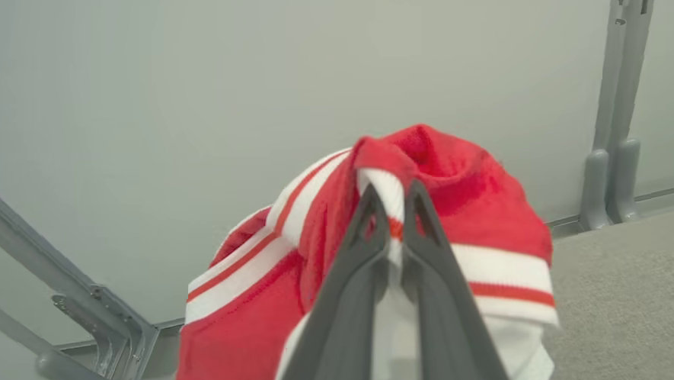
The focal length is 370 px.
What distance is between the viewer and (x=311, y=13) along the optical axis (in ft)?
1.429

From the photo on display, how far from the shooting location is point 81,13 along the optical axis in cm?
43.0

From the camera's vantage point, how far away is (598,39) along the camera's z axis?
457 mm

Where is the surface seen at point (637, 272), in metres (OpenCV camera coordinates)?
(0.259, 0.073, 0.291)

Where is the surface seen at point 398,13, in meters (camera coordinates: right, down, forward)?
(0.075, -0.215, 0.436)

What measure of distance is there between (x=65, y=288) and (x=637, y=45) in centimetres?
97.2

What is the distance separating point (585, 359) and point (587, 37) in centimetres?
41.9

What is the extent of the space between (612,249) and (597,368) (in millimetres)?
124

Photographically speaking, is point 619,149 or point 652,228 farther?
point 619,149

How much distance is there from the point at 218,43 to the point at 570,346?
1.560ft

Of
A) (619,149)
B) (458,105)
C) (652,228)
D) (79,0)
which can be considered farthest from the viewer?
(619,149)

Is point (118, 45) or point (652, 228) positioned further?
point (118, 45)

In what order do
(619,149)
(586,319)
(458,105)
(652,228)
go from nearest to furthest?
(586,319) < (652,228) < (458,105) < (619,149)

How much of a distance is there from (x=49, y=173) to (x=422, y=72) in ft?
1.766

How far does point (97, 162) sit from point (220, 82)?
8.54 inches

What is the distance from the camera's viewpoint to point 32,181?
562 mm

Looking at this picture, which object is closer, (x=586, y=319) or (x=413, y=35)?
(x=586, y=319)

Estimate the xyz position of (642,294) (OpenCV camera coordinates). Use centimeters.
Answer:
(25.0, 8.7, 27.6)

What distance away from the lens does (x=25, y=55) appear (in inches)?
17.88

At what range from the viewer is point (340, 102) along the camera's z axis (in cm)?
50.6

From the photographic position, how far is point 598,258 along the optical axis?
317 millimetres

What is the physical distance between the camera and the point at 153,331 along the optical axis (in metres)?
0.759

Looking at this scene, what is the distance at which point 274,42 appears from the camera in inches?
17.90
